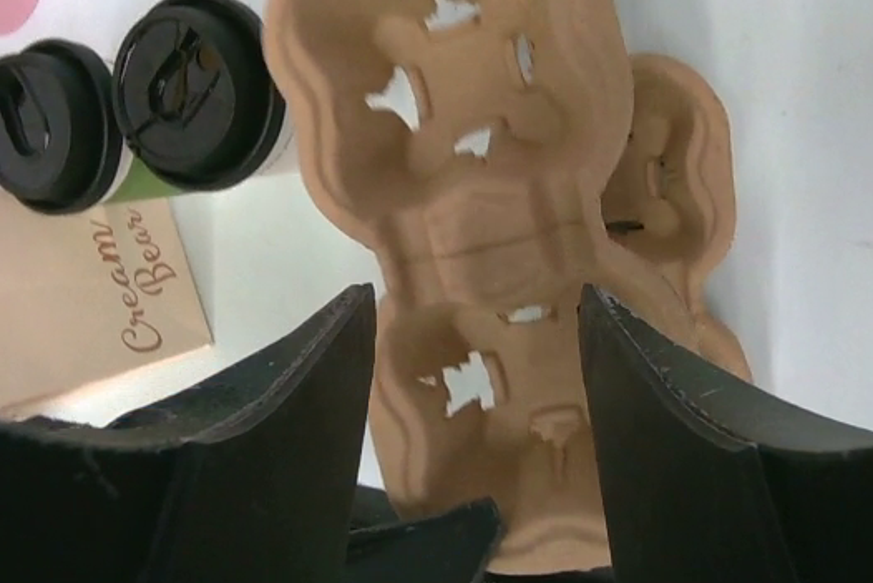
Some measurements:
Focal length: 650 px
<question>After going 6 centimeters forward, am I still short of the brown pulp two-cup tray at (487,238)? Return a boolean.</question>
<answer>false</answer>
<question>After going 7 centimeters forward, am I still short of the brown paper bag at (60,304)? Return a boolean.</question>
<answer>true</answer>
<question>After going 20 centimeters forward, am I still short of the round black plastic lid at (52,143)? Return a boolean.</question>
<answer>false</answer>
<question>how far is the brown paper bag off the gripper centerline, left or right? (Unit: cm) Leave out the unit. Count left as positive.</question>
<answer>22.7</answer>
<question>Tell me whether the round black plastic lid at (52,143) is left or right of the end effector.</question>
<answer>left</answer>
